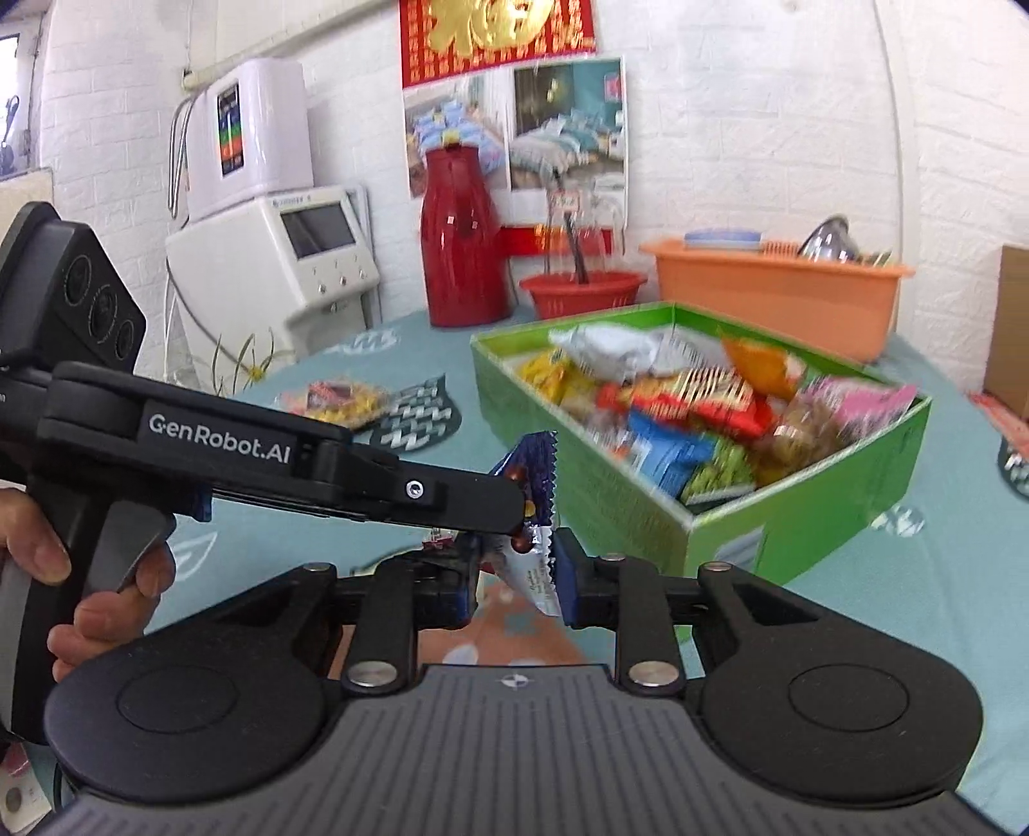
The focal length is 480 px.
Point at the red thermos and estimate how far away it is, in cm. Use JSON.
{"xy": [467, 245], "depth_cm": 68.5}
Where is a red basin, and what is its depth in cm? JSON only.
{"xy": [579, 293], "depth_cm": 60.0}
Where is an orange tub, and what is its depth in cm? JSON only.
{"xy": [779, 296], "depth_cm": 42.7}
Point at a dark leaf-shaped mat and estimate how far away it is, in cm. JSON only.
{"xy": [418, 415], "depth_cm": 42.8}
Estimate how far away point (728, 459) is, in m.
0.218
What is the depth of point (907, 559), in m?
0.189
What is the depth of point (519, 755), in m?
0.043
